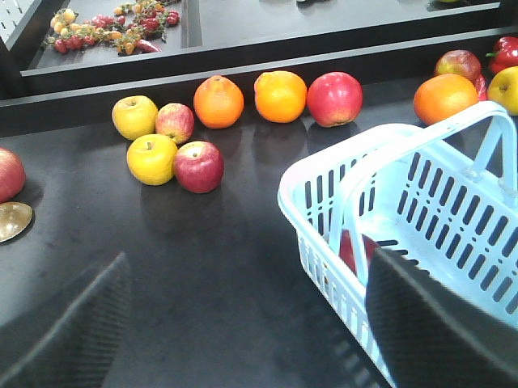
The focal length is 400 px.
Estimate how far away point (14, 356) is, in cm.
7.0
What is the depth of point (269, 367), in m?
0.43
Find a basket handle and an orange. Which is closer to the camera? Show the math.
Basket handle: at (503, 127), depth ≈ 34.2 cm
Orange: at (281, 90), depth ≈ 68.0 cm
Comparison: 34.2 < 68.0
Closer to the camera: basket handle
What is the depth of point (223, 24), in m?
1.05
